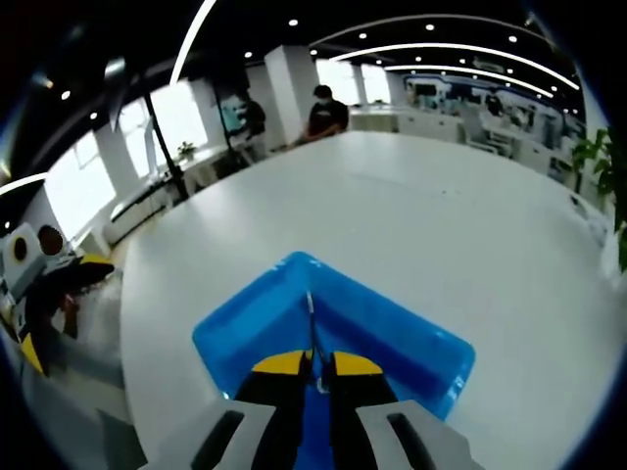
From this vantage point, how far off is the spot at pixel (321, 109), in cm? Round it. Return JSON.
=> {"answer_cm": 189}
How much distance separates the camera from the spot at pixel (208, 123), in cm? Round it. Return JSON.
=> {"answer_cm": 298}
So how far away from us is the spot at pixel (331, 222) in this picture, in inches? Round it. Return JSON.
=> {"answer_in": 12}
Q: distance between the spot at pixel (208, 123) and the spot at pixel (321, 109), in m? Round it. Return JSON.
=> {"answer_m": 2.51}
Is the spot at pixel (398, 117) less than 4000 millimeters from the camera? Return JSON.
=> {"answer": true}
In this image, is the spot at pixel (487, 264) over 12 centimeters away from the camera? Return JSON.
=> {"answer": true}
